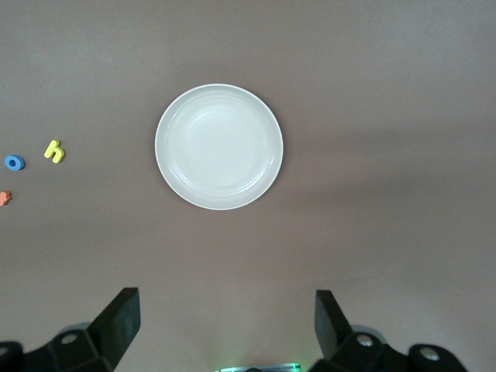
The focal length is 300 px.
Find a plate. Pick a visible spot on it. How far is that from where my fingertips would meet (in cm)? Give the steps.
Where the fingertips would meet: pixel (230, 296), depth ≈ 16.4 cm
Plate: pixel (219, 137), depth ≈ 47.9 cm
Ahead = object depth − fingertip depth = 47.9 − 16.4 = 31.5 cm
Right of the fingertips ≈ -3.7 cm
Down from the fingertips ≈ -13.9 cm
Total distance = √(ahead² + right² + down²) = √(31.5² + (-3.7)² + (-13.9)²) = 34.6 cm
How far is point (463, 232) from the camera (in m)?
0.544
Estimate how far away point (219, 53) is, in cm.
44.3
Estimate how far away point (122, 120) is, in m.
0.471
